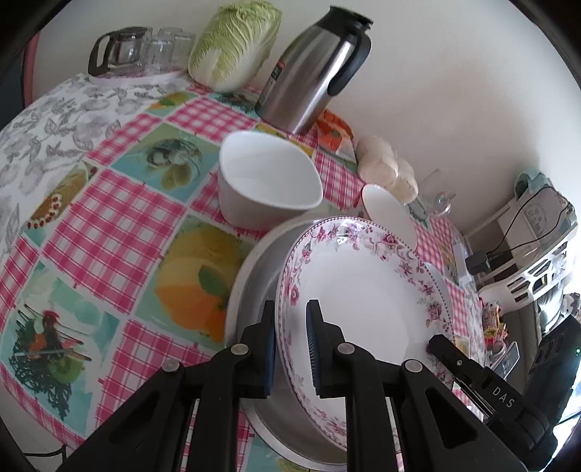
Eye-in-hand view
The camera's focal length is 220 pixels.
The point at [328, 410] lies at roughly 11 cm from the camera.
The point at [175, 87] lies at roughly 30 cm from the camera.
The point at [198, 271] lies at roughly 19 cm from the camera.
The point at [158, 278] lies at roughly 17 cm from the camera.
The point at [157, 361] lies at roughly 13 cm from the camera.
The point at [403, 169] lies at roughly 40 cm from the camera.
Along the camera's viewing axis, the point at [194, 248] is 20 cm out.
